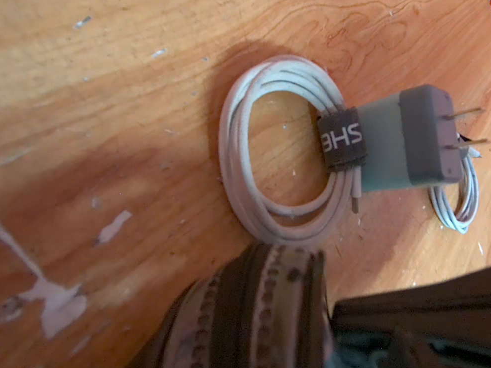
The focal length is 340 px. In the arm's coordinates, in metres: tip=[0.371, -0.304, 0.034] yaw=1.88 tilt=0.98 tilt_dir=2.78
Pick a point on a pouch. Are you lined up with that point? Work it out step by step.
Pouch: pixel (254, 352)
Going straight down, the gripper lands at: (284, 338)
Gap right in the image ≈ -0.024 m
Gap up in the image ≈ 0.006 m (as if seen from straight overhead; perspective puts the point's pixel below the landing spot)
Image right, in the arm's axes = (cos(yaw), sin(yaw)) = (cos(1.88), sin(1.88)) = (-0.304, 0.953)
Image up, in the arm's axes = (-sin(yaw), cos(yaw)) = (-0.953, -0.304)
Move = gap right * image right + gap up * image up = -0.024 * (-0.304, 0.953) + 0.006 * (-0.953, -0.304) = (0.002, -0.025) m
Target = tip + move = (0.371, -0.304) + (0.002, -0.025) = (0.373, -0.329) m
Length of the move = sqrt(0.002^2 + (-0.025)^2) = 0.025 m
Lined up (within 0.02 m)? 0.025 >= 0.02, so no
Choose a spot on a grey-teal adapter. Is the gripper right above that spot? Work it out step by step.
Grey-teal adapter: pixel (411, 139)
Going straight down, the gripper lands at: (284, 338)
Gap right in the image ≈ 0.066 m
Gap up in the image ≈ 0.065 m
Image right, in the arm's axes = (cos(yaw), sin(yaw)) = (cos(1.88), sin(1.88)) = (-0.304, 0.953)
Image up, in the arm's axes = (-sin(yaw), cos(yaw)) = (-0.953, -0.304)
Move = gap right * image right + gap up * image up = 0.066 * (-0.304, 0.953) + 0.065 * (-0.953, -0.304) = (-0.082, 0.043) m
Target = tip + move = (0.371, -0.304) + (-0.082, 0.043) = (0.289, -0.261) m
Length of the move = sqrt((-0.082)^2 + 0.043^2) = 0.093 m
Lined up (within 0.02 m)? 0.093 >= 0.02, so no
